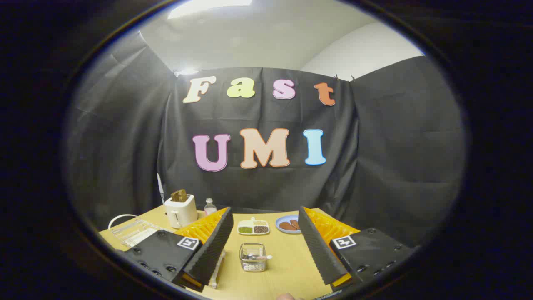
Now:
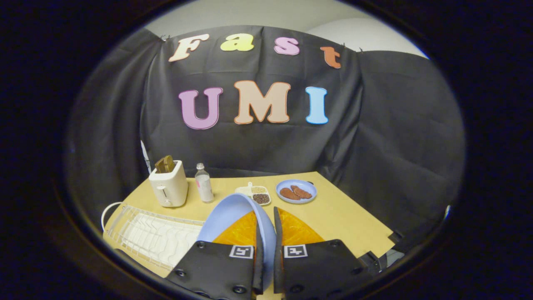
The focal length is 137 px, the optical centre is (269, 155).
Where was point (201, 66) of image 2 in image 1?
[211, 112]
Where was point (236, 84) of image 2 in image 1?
[241, 132]
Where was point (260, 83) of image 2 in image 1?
[262, 130]
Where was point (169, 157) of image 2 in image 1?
[183, 190]
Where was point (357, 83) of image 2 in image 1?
[352, 117]
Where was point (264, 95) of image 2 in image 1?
[265, 141]
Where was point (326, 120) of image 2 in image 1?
[324, 160]
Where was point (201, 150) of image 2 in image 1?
[212, 189]
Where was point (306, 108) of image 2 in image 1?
[304, 151]
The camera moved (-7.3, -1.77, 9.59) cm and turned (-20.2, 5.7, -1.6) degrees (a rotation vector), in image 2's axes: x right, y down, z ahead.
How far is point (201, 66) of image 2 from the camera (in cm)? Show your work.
Match in image 1: (211, 112)
Lens distortion: too large to triangulate
Estimated depth ~ 63.4 cm
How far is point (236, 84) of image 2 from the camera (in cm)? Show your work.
Match in image 1: (241, 132)
Lens distortion: too large to triangulate
Estimated depth ~ 71.9 cm
